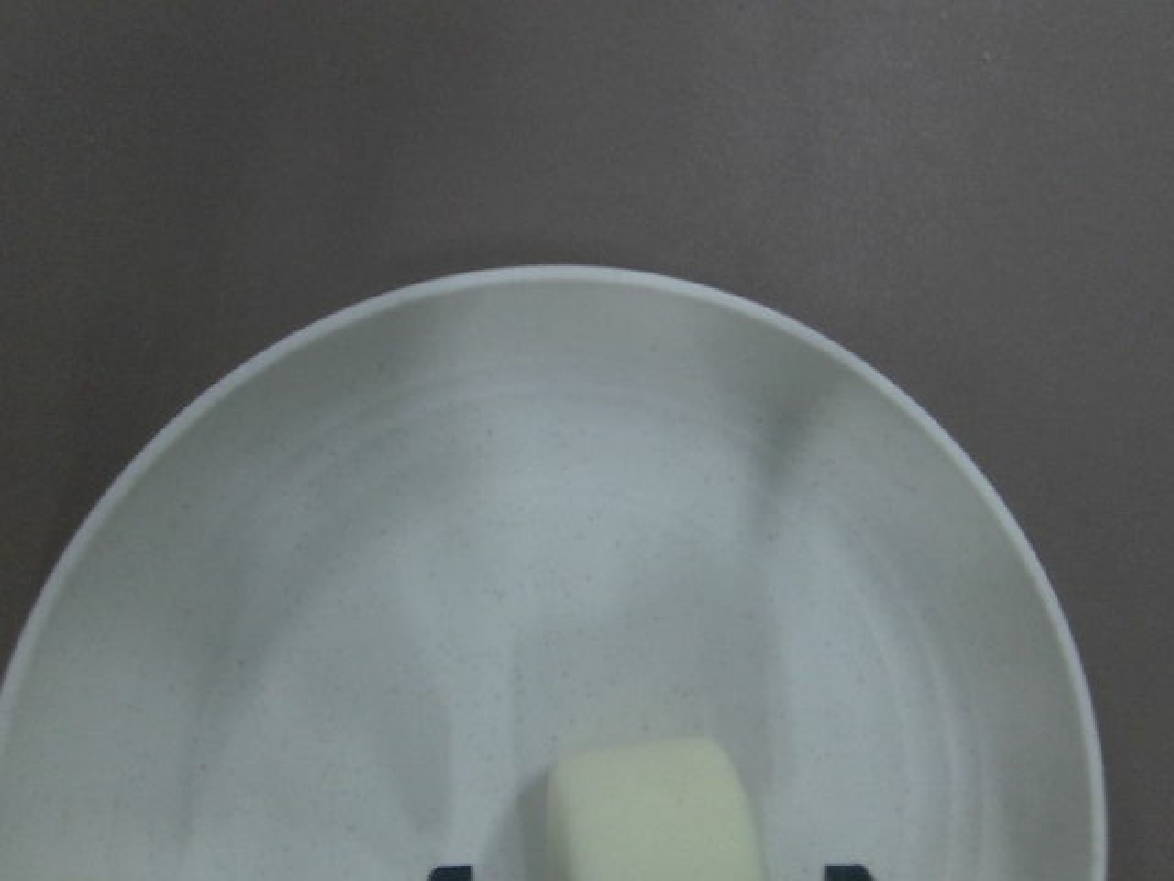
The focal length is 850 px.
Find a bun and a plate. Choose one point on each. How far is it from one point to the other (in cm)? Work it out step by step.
Bun: pixel (652, 806), depth: about 15.7 cm
Plate: pixel (553, 514), depth: about 17.7 cm
Difference in the image plane: about 5.6 cm
Depth difference = 17.7 - 15.7 = 2.0 cm
Distance = sqrt(difference in the image plane^2 + depth difference^2) = sqrt(5.6^2 + 2.0^2) = 5.9 cm
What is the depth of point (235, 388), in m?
0.15
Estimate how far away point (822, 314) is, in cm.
19.1
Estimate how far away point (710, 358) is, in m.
0.17
